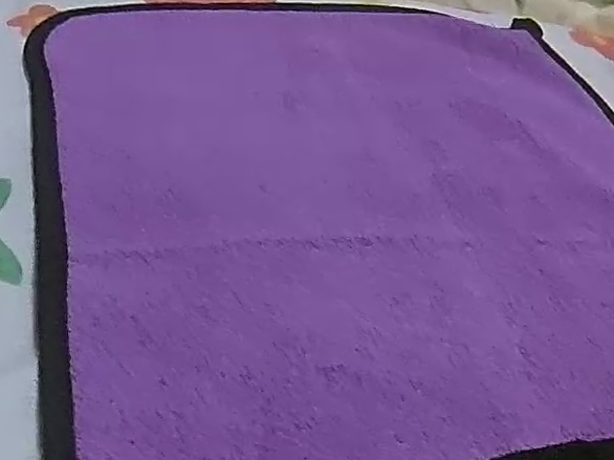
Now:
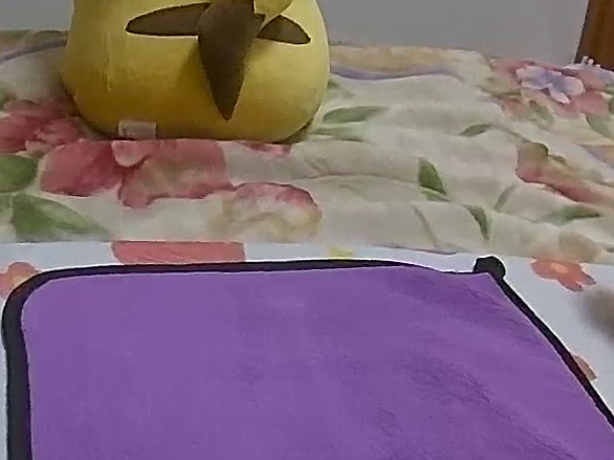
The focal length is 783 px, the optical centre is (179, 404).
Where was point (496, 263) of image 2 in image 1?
[534, 24]
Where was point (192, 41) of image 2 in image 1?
out of view
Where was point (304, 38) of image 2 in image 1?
out of view
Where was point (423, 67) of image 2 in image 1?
out of view
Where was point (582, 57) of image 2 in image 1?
out of view
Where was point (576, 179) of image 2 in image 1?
out of view
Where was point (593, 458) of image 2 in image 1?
out of view
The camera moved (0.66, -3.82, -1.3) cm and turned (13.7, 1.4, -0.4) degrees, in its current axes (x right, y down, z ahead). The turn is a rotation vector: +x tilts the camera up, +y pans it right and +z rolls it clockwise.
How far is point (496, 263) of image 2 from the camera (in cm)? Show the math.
In image 1: (534, 24)
Lens distortion: too large to triangulate
Estimated depth ≈ 46.5 cm
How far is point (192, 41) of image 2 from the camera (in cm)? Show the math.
In image 1: out of view, so can't triangulate
Estimated depth ≈ 55.0 cm
